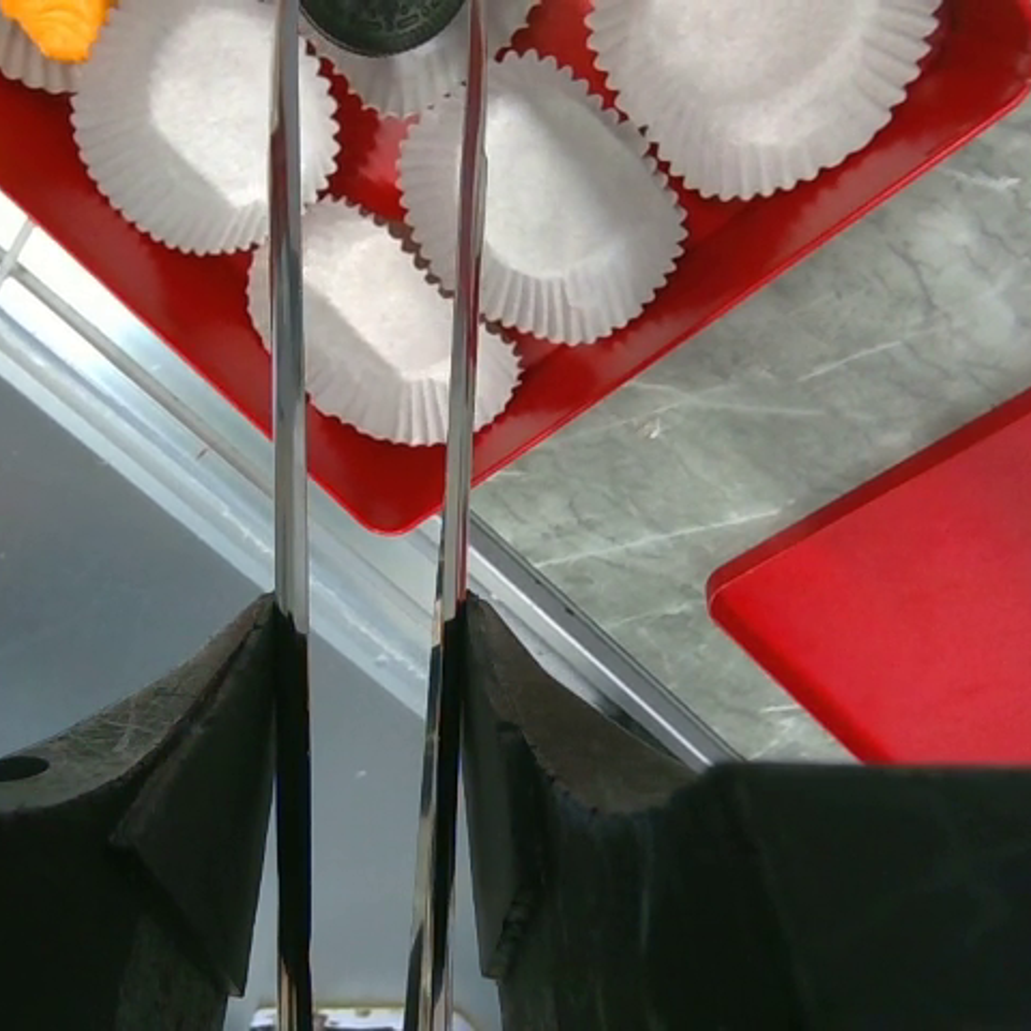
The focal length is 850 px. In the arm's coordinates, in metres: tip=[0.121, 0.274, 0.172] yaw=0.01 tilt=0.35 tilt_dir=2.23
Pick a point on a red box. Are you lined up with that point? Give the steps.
Red box: pixel (982, 65)
Spot straight below the gripper: (484, 324)
Gap right in the image ~ 0.108 m
Gap up in the image ~ 0.077 m
Image right, in the arm's axes = (cos(yaw), sin(yaw)) = (cos(0.01), sin(0.01)) = (1.000, 0.010)
Image up, in the arm's axes = (-sin(yaw), cos(yaw)) = (-0.010, 1.000)
Move = gap right * image right + gap up * image up = 0.108 * (1.000, 0.010) + 0.077 * (-0.010, 1.000) = (0.107, 0.078) m
Goal = tip + move = (0.121, 0.274) + (0.107, 0.078) = (0.228, 0.352) m
Length of the move = sqrt(0.107**2 + 0.078**2) = 0.132 m
Lined up (within 0.02 m)? 0.132 >= 0.02, so no
